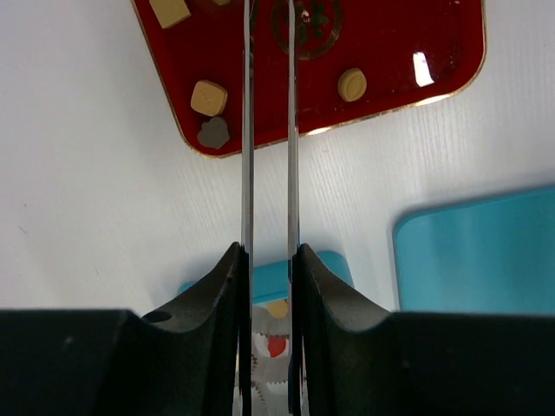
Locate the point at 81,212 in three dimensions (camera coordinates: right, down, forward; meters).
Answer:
(-0.191, 0.003, 0.328)

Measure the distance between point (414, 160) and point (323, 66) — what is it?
4.41 inches

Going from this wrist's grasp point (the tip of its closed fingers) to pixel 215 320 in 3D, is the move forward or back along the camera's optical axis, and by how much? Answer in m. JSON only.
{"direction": "back", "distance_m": 0.077}

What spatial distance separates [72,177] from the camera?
315 mm

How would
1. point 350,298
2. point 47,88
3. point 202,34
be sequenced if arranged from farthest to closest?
point 47,88 > point 202,34 > point 350,298

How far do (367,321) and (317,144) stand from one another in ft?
0.784

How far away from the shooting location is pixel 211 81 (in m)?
0.277

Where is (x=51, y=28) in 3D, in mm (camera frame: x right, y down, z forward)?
(-182, -146, 270)

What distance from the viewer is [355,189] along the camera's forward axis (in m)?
0.307

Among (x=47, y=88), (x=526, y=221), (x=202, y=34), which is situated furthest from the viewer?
(x=526, y=221)

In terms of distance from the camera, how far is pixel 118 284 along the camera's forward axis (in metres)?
0.357

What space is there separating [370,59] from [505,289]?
26.1cm

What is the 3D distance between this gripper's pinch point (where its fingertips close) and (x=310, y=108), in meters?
0.170

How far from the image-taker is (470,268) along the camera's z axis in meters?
0.330

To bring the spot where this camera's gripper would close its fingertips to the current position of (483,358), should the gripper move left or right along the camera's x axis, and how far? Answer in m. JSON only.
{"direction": "right", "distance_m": 0.023}

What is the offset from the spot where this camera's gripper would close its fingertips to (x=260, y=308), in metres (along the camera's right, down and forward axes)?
(-0.014, 0.077, 0.178)

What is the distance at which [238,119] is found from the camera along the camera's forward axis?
0.945ft

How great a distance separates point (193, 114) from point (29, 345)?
10.77 inches

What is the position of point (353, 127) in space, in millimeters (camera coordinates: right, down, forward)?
(63, -70, 288)

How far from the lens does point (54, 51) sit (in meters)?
0.276

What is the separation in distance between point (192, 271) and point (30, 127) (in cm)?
19.6

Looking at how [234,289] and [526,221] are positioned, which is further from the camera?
[526,221]

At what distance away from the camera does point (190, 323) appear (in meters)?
0.067

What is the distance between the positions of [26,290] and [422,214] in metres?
0.417

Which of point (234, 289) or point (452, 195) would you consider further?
point (452, 195)

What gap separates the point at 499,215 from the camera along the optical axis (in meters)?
0.309
